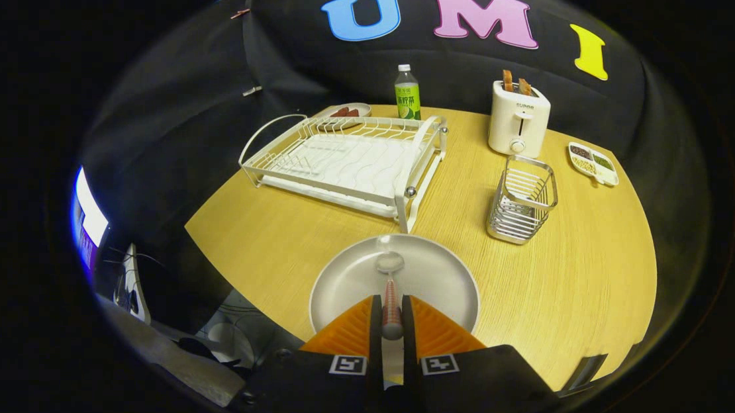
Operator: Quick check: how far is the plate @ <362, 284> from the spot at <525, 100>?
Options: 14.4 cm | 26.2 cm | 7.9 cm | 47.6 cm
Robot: 47.6 cm
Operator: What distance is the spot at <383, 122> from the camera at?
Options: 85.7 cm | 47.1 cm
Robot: 47.1 cm
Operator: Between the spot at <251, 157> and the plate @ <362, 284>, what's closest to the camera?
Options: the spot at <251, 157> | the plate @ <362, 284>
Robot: the plate @ <362, 284>
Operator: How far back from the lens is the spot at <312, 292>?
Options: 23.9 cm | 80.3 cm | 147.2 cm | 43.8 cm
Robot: 23.9 cm
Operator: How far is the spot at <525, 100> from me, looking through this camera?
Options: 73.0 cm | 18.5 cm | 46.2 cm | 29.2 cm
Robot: 29.2 cm
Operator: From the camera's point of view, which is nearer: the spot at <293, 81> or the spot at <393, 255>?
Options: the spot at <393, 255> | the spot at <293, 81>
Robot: the spot at <393, 255>
